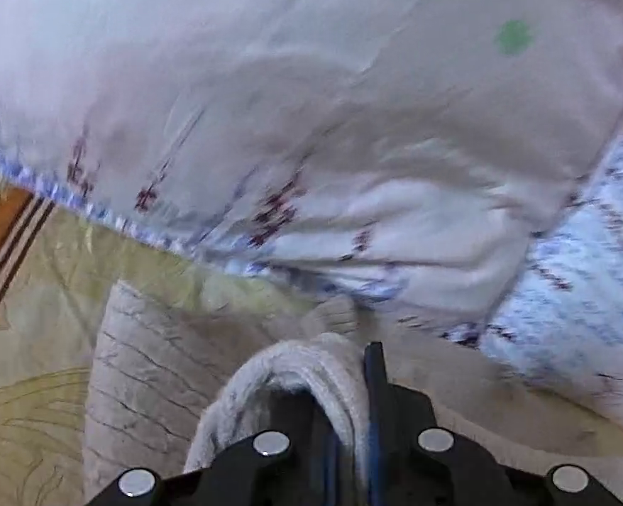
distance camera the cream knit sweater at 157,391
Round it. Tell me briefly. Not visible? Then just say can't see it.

The cream knit sweater at 157,391 is at a depth of 18 cm.

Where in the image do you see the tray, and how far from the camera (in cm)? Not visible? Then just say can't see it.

can't see it

